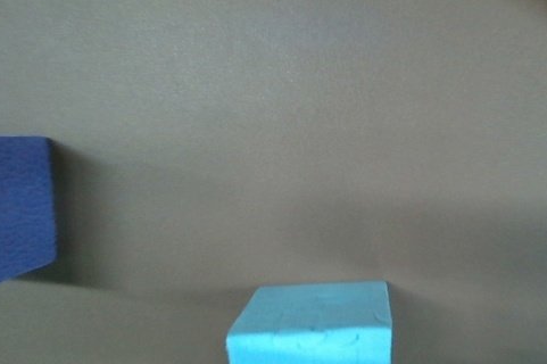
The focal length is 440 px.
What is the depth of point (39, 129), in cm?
20.4
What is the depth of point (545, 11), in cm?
18.3
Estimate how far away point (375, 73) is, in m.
0.19
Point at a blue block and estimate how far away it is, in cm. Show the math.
Position in the image: (14, 231)
Edges: (14, 137), (14, 275)
Size in pixels = 275 - 137 = 138 px
Physical size ≈ 5.9 cm
Depth = focal length × physical size / size in pixels = 440 × 5.9 / 138 = 18.8 cm
